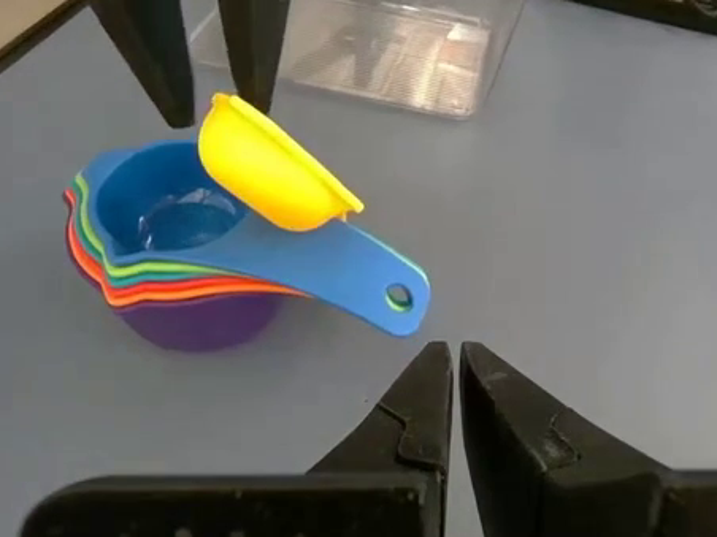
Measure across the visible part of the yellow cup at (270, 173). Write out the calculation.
Real size ~ 4.7 cm
Opposite edges: (205, 116), (325, 222)
Size in pixels = sqrt((325 - 205)**2 + (222 - 116)**2) = 160 px
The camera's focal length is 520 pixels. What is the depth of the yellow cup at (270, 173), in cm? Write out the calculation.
Distance = focal length * real size / size in pixels = 520 * 4.7 / 160 = 15.3 cm
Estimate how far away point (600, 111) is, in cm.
36.0
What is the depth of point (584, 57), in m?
0.40
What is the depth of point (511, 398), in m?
0.08
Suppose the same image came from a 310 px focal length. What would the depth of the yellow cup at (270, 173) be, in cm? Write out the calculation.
Distance = focal length * real size / size in pixels = 310 * 4.7 / 160 = 9.1 cm
